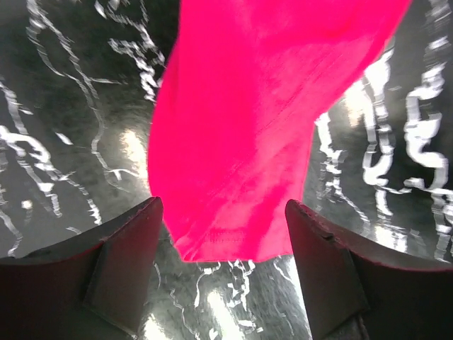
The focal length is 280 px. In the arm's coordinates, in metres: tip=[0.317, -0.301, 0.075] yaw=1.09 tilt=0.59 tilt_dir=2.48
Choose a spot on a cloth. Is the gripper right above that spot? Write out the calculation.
Cloth: at (257, 67)
Where the gripper would land: (216, 181)
Gap right in the image ≈ 0.022 m
Gap up in the image ≈ 0.075 m
Image right, in the arm's axes = (cos(yaw), sin(yaw)) = (cos(1.09), sin(1.09)) = (0.462, 0.887)
Image up, in the arm's axes = (-sin(yaw), cos(yaw)) = (-0.887, 0.462)
Move = gap right × image right + gap up × image up = 0.022 × (0.462, 0.887) + 0.075 × (-0.887, 0.462) = (-0.056, 0.054) m
Goal = tip + move = (0.317, -0.301) + (-0.056, 0.054) = (0.261, -0.247) m
Distance to move = √((-0.056)² + 0.054²) = 0.078 m
Lined up (within 0.02 m)? 0.078 ≥ 0.02, so no
